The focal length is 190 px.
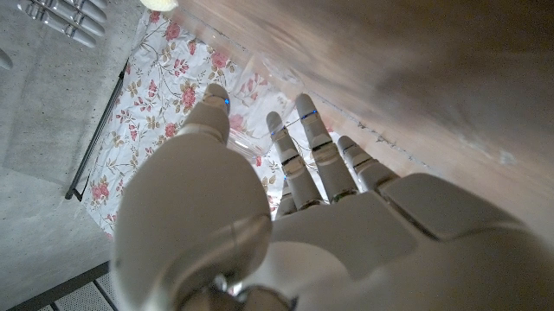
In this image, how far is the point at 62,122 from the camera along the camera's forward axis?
0.73m

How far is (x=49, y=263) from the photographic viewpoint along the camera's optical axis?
1040mm

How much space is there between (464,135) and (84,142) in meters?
1.18

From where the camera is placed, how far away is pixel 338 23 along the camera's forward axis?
81 millimetres

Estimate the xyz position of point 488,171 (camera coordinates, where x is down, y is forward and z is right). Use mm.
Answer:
(6, 115, 129)

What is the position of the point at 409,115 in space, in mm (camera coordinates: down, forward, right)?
(-25, 116, 82)

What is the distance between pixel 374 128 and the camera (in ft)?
0.65

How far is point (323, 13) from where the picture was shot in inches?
3.19

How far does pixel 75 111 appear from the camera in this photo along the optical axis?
0.75 metres

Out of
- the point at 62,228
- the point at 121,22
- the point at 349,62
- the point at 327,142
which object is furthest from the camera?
the point at 62,228

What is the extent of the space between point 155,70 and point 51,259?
115.7cm

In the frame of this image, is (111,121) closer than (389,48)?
No

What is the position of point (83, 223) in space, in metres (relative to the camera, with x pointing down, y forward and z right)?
(0.318, 1.059, -1.041)

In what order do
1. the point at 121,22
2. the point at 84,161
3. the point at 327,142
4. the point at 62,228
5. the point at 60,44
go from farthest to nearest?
1. the point at 62,228
2. the point at 84,161
3. the point at 121,22
4. the point at 60,44
5. the point at 327,142

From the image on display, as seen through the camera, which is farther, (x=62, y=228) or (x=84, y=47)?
(x=62, y=228)

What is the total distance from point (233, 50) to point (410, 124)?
31.6cm

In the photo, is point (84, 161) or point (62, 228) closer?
point (84, 161)

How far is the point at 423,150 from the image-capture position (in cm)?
15.8

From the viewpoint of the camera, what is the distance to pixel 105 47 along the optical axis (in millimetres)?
707

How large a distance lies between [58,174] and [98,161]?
0.20 metres

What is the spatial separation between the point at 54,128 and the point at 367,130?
1.06 meters

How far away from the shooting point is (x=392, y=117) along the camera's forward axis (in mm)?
138

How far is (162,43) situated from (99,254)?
4.579ft
